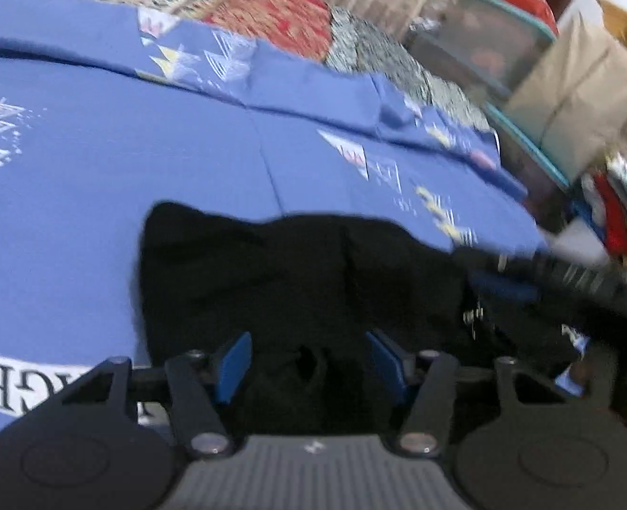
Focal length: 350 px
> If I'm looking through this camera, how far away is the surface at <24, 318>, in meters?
Roughly 0.153m.
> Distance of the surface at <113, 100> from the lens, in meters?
Roughly 0.337m.
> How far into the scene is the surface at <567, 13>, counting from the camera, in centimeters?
Roughly 121.2cm.
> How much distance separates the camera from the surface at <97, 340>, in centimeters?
Roughly 17.4cm.
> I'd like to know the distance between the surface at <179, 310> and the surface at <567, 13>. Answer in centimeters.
Roughly 225.4cm.
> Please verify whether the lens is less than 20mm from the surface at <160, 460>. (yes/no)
No.
